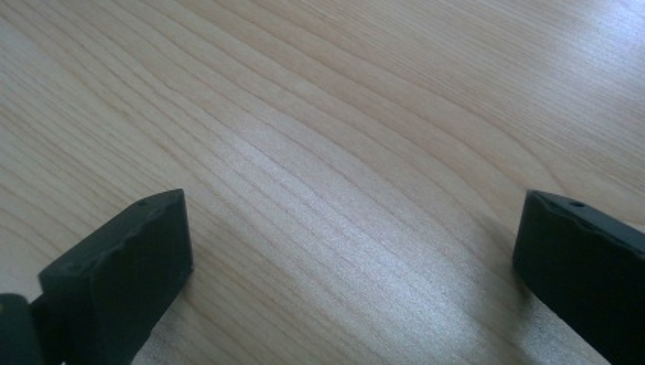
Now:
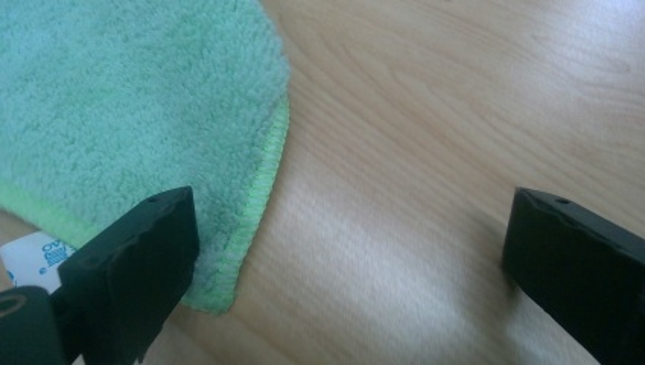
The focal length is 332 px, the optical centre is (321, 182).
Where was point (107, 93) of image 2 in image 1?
out of view
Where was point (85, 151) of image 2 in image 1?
out of view
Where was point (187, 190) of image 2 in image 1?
on the gripper
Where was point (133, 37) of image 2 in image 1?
out of view
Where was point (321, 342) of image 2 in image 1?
[340, 31]
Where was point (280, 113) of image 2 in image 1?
out of view
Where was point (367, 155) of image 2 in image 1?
out of view
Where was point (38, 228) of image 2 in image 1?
out of view
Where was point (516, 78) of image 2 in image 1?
out of view
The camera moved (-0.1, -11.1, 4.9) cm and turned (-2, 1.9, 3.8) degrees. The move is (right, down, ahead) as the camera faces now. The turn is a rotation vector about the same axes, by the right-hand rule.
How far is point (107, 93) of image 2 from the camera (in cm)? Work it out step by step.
In image 1: out of view, so can't triangulate
Depth ≈ 10.6 cm
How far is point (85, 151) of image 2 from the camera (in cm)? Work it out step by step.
In image 1: out of view, so can't triangulate
Depth ≈ 9.8 cm
